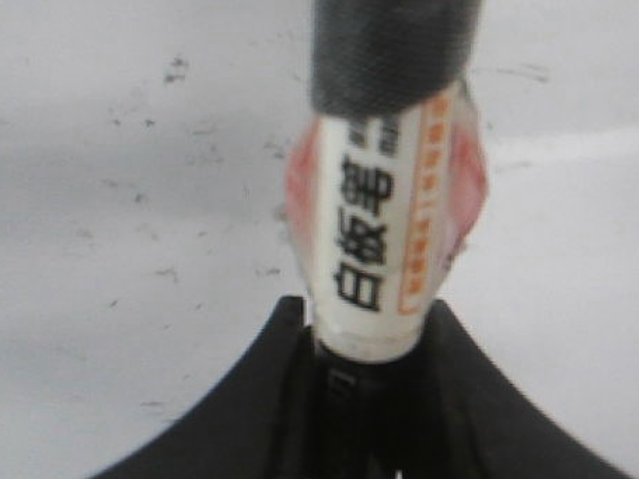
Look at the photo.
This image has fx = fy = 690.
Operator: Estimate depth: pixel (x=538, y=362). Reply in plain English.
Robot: Seen from the camera, pixel (x=538, y=362) lies at a depth of 22.6cm.
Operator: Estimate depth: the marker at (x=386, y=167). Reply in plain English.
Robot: Seen from the camera, the marker at (x=386, y=167) lies at a depth of 7.7cm.
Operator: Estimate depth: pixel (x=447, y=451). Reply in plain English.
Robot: Seen from the camera, pixel (x=447, y=451) lies at a depth of 7.9cm.
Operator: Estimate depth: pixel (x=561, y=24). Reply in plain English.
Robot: Seen from the camera, pixel (x=561, y=24) lies at a depth of 14.0cm.
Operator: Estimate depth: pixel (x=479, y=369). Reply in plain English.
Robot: Seen from the camera, pixel (x=479, y=369) lies at a depth of 9.4cm.
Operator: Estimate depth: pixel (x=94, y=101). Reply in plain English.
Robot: Seen from the camera, pixel (x=94, y=101) lies at a depth of 15.6cm.
